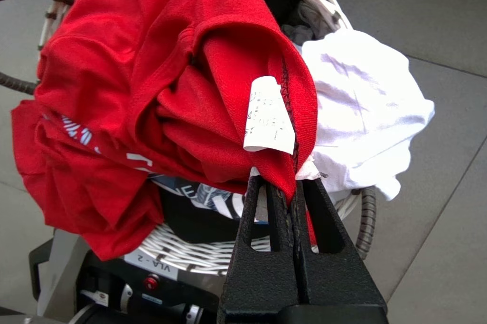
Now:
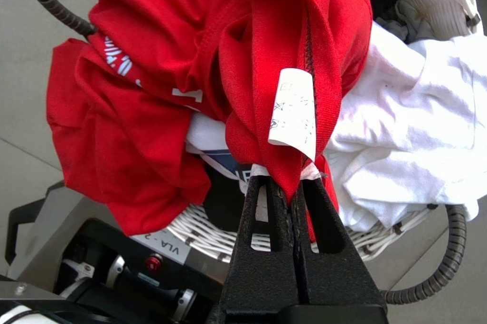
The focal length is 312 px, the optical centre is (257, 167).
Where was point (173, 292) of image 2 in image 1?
[180, 308]
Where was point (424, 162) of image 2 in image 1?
[327, 152]
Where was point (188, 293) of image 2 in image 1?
[195, 308]
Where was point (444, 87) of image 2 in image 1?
[322, 82]
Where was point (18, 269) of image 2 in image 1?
[43, 303]
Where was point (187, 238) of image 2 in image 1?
[158, 255]
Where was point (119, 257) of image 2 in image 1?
[126, 282]
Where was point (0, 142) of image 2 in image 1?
[20, 193]
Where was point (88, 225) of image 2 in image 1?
[91, 256]
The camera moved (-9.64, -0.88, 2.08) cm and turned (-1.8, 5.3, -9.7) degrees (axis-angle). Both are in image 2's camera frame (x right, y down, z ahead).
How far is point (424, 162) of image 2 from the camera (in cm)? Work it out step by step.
Match in image 1: (327, 152)
Lens distortion: small
Without the rotation = (327, 152) rotated by (1.8, -5.3, 9.7) degrees = (300, 152)
Parallax in x = 300 - 424 = -124 px
Pixels from centre = 300 - 257 = 43 px
Depth = (focal length * move right - pixels from centre * move ahead) / parallax = (312 * (-9.64) - 43 * 2.08) / (-124) = (-3007.68 - 89.44) / (-124) = -3097.12 / (-124) = 25.0 cm
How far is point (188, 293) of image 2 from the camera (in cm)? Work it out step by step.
Match in image 1: (195, 308)
Lens distortion: small
Without the rotation = (195, 308) rotated by (1.8, -5.3, 9.7) degrees = (143, 285)
Parallax in x = 143 - 188 = -45 px
Pixels from centre = 143 - 257 = -114 px
Depth = (focal length * move right - pixels from centre * move ahead) / parallax = (312 * (-9.64) - (-114) * 2.08) / (-45) = (-3007.68 - (-237.12)) / (-45) = -2770.56 / (-45) = 61.6 cm
